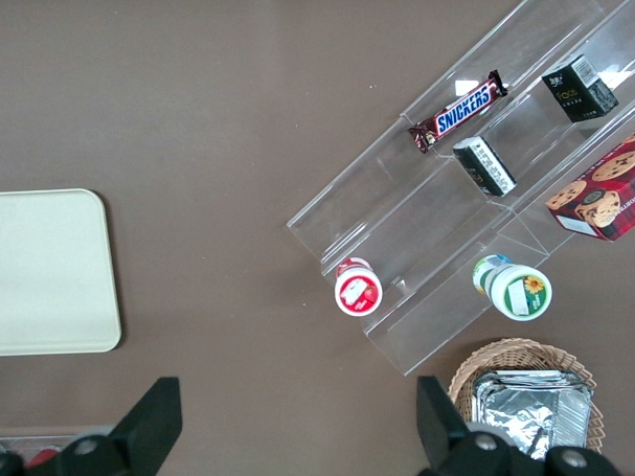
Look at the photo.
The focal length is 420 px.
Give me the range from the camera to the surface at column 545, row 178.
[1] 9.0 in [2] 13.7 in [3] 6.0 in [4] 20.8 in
4
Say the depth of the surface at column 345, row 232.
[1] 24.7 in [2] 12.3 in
1
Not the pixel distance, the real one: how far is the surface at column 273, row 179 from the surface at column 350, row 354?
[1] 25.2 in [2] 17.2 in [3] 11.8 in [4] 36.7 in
3
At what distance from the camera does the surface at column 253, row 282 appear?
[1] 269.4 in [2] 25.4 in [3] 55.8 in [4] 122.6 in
2
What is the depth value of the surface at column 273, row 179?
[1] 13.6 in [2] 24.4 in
2
